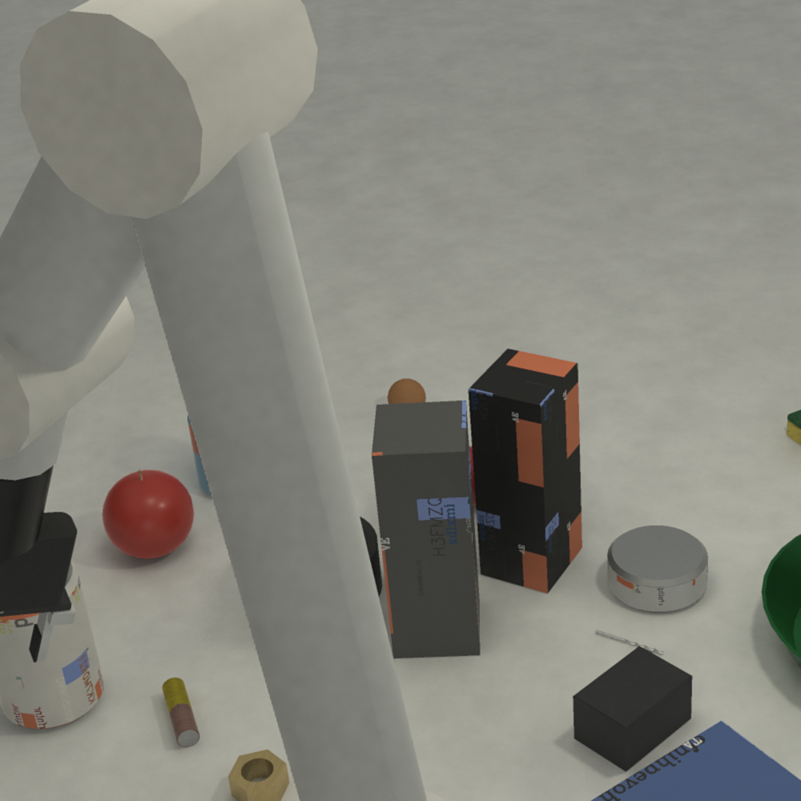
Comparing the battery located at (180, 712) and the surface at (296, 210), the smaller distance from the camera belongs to the battery located at (180, 712).
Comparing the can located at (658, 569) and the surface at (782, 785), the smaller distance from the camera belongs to the surface at (782, 785).
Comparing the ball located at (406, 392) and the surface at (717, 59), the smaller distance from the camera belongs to the ball located at (406, 392).
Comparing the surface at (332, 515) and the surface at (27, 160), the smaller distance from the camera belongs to the surface at (332, 515).
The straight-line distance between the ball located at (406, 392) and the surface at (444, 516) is 0.4 m.
